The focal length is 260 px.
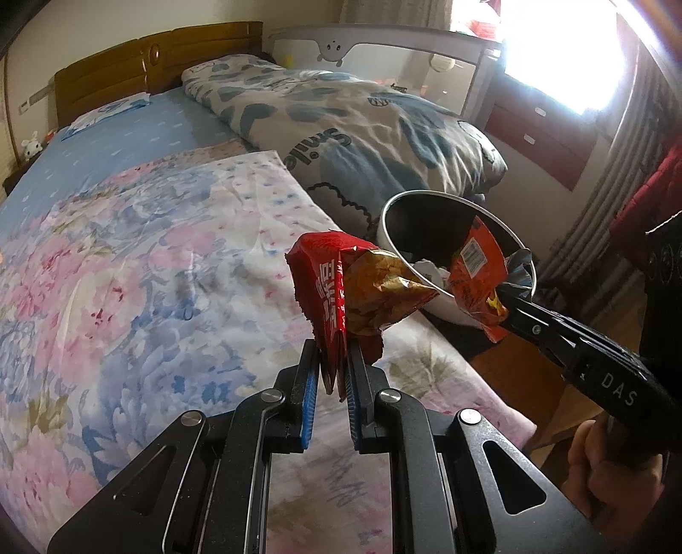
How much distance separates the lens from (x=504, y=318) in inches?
4.54

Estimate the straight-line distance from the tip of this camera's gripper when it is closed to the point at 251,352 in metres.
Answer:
0.069

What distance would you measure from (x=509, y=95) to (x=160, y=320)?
1.787 meters

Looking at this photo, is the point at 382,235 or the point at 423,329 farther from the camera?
the point at 382,235

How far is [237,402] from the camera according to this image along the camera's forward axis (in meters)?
0.148

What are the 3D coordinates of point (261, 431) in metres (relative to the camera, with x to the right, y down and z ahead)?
(-0.019, 0.042, 0.063)

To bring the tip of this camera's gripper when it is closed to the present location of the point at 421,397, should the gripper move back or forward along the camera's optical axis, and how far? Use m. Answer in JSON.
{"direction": "forward", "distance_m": 0.029}

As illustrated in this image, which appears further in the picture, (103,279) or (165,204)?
(165,204)

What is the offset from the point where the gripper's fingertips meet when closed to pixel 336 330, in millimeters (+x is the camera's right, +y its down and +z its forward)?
(4, -16, -35)

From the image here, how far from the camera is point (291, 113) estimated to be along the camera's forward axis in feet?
1.698

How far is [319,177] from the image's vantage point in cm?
42.7

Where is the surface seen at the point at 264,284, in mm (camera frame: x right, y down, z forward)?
(-52, 4, 211)

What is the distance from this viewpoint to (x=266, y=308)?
197 millimetres

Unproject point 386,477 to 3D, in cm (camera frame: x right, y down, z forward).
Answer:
(3.5, 12.0, 12.3)

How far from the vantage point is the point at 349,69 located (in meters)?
0.997

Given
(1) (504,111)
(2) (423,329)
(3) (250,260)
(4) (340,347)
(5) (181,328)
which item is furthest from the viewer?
(1) (504,111)

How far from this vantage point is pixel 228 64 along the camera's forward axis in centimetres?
130.0

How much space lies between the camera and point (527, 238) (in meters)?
1.253

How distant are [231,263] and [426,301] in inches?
6.66

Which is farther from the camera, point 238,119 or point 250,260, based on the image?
point 238,119

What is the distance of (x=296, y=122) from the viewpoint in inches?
19.13

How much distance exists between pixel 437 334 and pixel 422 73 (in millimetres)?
1027

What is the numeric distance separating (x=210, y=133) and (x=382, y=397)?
0.879 meters

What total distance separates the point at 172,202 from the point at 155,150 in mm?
523

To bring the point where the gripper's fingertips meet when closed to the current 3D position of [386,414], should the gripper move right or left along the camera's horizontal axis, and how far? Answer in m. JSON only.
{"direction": "right", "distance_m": 0.018}

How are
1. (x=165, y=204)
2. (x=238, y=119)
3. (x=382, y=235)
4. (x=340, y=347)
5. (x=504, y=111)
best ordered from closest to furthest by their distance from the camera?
1. (x=340, y=347)
2. (x=382, y=235)
3. (x=165, y=204)
4. (x=238, y=119)
5. (x=504, y=111)

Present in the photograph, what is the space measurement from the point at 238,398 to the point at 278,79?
50.18 inches
